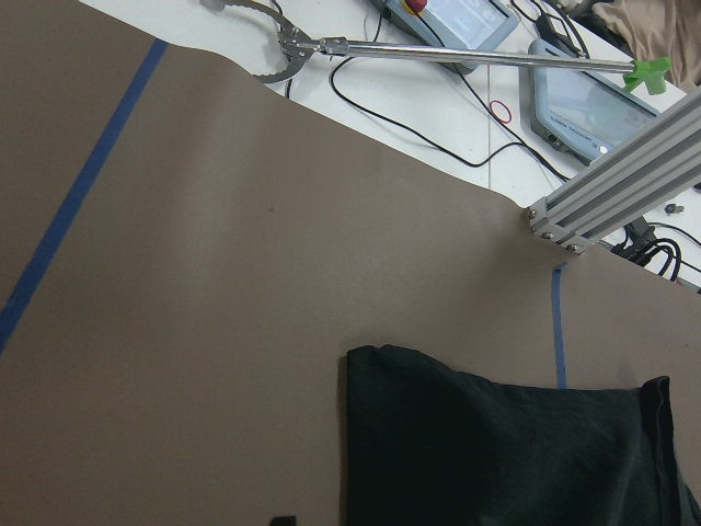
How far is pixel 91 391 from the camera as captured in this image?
278 millimetres

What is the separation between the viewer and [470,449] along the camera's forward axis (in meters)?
0.36

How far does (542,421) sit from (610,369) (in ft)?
0.36

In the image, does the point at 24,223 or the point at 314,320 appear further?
the point at 314,320

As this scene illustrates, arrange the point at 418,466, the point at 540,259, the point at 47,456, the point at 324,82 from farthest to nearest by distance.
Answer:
the point at 324,82, the point at 540,259, the point at 418,466, the point at 47,456

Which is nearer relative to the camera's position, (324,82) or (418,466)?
(418,466)

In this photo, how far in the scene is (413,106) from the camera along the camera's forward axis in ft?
2.25

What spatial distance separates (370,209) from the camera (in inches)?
16.75

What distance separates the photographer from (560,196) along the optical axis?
475 mm

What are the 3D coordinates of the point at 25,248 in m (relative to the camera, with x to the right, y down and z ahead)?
(-0.189, -0.010, 0.295)

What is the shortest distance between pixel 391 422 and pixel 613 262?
0.34 meters

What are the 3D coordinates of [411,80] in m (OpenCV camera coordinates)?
(0.084, -0.258, 0.710)

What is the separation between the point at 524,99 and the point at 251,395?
2.308ft

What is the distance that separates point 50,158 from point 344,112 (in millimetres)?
370

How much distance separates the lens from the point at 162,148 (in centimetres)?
36.3

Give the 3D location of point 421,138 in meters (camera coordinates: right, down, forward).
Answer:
(0.091, -0.166, 0.666)

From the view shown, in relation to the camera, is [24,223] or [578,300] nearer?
[24,223]

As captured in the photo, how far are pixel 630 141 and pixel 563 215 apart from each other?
8.7 centimetres

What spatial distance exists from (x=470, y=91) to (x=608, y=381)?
0.48m

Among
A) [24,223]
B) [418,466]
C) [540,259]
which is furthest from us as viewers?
[540,259]

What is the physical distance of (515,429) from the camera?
39.0 cm

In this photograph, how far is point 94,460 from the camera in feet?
0.87

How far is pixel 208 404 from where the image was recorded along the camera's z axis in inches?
11.88
